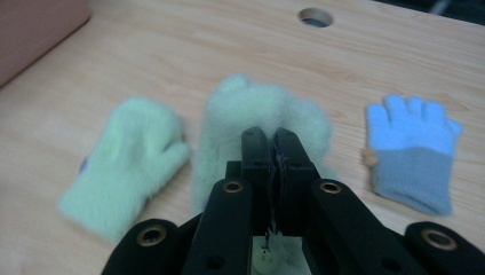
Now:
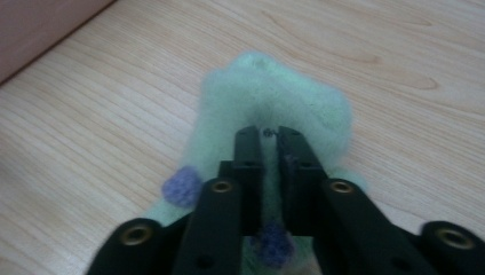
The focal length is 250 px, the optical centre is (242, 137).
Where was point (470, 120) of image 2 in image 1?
hidden
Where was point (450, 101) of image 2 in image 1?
hidden
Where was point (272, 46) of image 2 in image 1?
[157, 77]
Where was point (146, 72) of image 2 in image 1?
[66, 104]
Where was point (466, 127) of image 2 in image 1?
hidden
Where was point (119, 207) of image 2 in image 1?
[46, 189]
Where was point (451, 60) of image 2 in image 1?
[274, 74]
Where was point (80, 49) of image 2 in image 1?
[15, 93]
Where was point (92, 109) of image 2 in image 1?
[25, 132]
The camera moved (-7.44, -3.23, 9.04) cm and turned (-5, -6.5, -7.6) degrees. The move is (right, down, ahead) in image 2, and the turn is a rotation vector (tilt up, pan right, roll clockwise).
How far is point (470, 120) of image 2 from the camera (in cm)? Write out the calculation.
Same point in image 1: hidden, so can't triangulate
Depth by eye ≈ 15.8 cm
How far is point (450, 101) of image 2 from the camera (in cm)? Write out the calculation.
Same point in image 1: hidden, so can't triangulate
Depth by eye ≈ 16.5 cm
